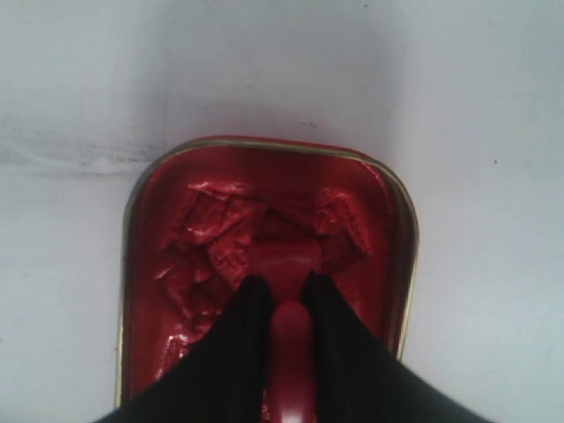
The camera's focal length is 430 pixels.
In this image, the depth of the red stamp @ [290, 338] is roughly 4 in.
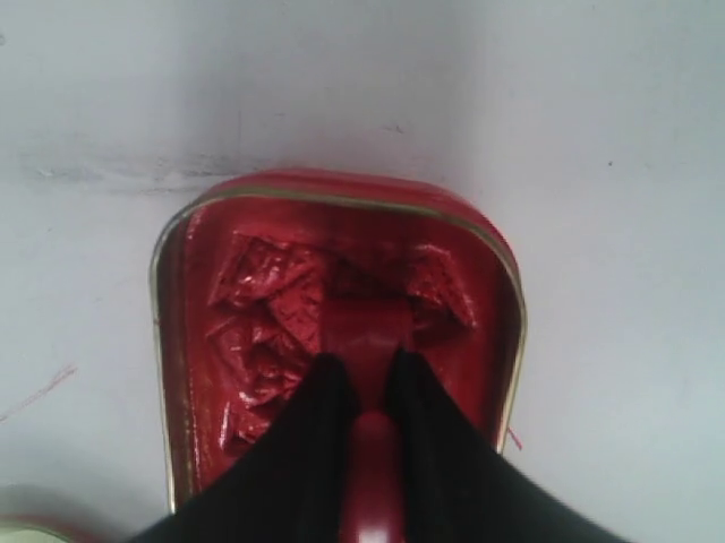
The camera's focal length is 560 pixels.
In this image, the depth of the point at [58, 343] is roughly 7 in.
